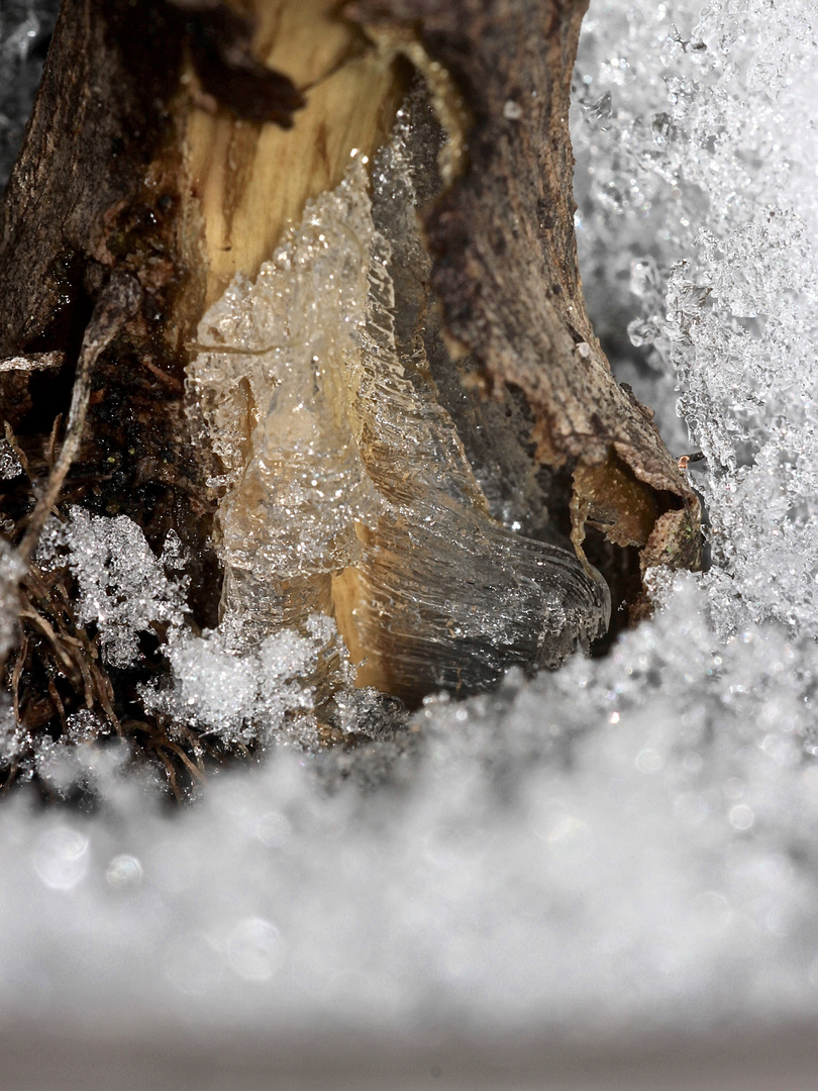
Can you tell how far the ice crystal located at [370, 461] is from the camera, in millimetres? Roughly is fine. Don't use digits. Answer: sixty-eight millimetres
